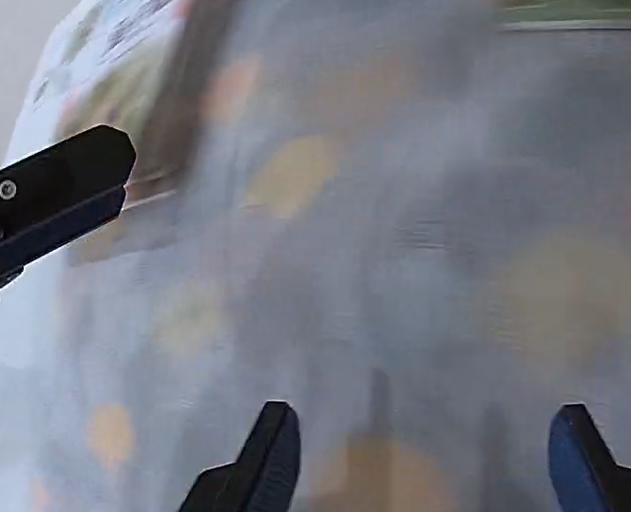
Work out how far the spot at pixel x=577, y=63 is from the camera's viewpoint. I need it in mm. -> 198
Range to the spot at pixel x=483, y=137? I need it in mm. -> 219
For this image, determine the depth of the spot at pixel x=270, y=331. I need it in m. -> 0.267
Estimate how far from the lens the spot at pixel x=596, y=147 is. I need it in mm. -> 185
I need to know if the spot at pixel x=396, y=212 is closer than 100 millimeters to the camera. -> no
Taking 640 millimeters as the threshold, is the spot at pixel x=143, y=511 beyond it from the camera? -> no
